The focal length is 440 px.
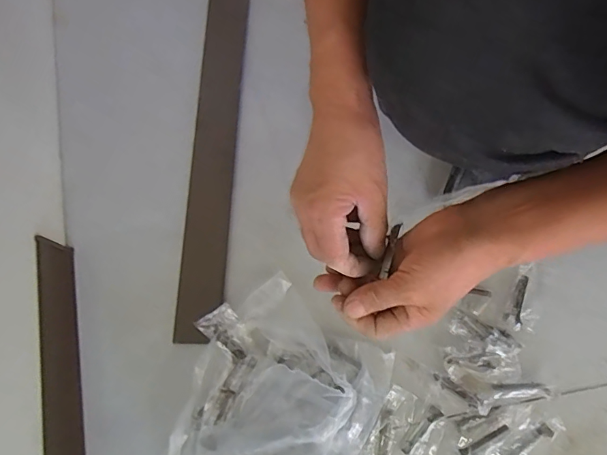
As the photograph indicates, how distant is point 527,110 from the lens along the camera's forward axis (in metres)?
0.209

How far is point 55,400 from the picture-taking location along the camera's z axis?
497mm

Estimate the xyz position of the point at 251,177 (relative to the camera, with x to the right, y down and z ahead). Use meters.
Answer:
(-0.066, -0.063, 0.585)

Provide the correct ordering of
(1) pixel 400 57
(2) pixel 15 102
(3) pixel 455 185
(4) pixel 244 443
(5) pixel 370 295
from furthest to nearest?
(2) pixel 15 102 > (3) pixel 455 185 > (4) pixel 244 443 > (5) pixel 370 295 > (1) pixel 400 57

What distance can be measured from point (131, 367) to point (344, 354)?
24.7 cm

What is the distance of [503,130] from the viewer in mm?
220

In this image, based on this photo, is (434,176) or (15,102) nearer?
(434,176)

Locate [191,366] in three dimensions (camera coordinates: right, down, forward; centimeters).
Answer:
(-13.4, 16.8, 53.5)

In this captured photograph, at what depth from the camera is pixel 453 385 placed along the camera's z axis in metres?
0.479

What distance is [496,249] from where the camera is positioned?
302 millimetres

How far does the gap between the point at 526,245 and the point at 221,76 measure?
489 mm

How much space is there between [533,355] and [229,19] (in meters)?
0.611

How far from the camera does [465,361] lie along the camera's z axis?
0.476 meters

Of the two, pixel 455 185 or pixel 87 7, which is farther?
pixel 87 7

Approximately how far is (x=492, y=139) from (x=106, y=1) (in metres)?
0.692

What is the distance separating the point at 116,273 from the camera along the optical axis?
1.914 feet

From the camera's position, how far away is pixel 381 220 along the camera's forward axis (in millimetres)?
346

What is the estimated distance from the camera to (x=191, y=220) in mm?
583

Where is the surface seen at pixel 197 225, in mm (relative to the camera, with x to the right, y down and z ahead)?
(-134, -2, 578)

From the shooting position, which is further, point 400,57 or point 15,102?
point 15,102

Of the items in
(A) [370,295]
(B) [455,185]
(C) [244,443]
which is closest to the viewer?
(A) [370,295]

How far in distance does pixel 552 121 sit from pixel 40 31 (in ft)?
2.314

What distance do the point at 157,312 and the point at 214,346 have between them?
0.328 ft
